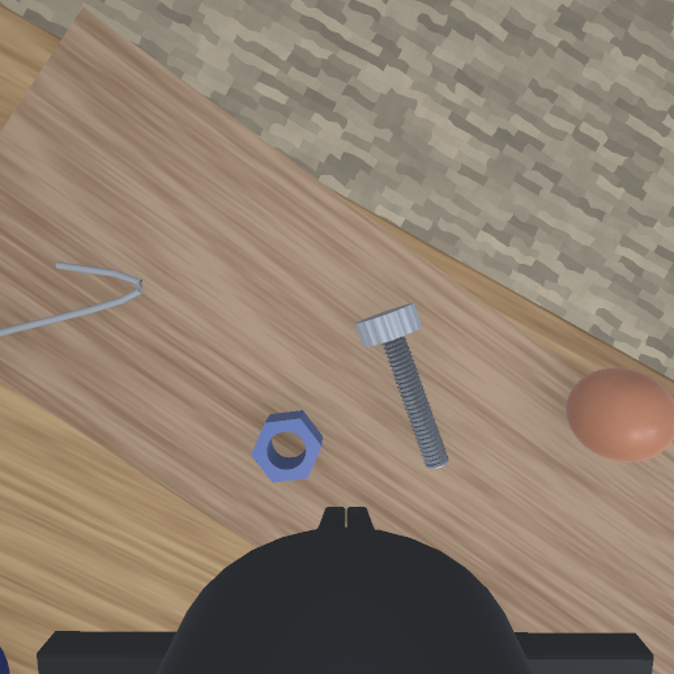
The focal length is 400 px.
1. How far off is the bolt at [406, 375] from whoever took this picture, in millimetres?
243 mm
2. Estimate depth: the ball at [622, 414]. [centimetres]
21.8 cm
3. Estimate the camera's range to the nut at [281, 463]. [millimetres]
261 mm
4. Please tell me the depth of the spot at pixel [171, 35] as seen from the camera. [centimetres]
88.3 cm
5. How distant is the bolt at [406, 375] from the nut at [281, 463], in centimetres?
9.9 cm
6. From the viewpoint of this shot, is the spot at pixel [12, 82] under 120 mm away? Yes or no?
no
